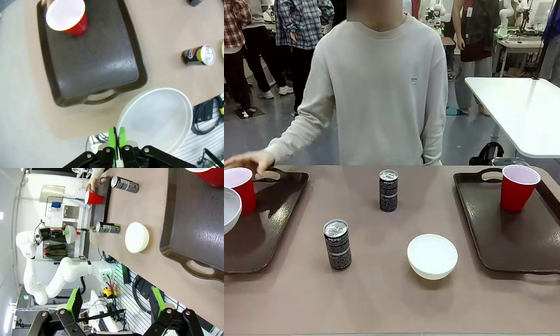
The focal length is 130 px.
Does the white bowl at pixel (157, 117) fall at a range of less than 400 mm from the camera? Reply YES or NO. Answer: YES
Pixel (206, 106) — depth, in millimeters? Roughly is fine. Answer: 448
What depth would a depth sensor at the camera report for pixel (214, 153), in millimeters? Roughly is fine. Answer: 516
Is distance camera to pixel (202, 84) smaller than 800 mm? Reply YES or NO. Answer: YES
